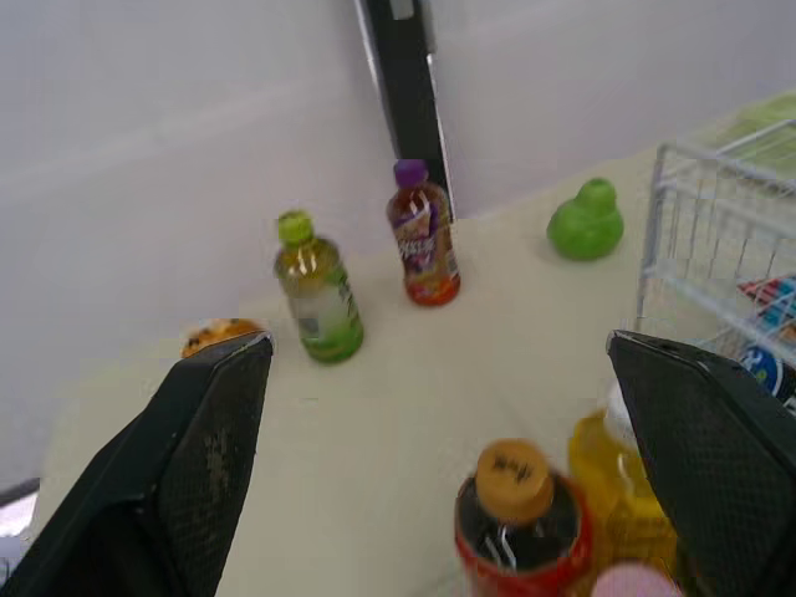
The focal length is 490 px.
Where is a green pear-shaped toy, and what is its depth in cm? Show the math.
Location: (585, 223)
Edges: (559, 253), (616, 201)
Size in pixels = √((616 − 559)² + (253 − 201)²) = 77 px
Real size ≈ 7.8 cm
Distance = focal length × real size / size in pixels = 490 × 7.8 / 77 = 49.6 cm
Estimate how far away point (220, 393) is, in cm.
7.3
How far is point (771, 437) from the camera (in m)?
0.061
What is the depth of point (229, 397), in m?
0.076
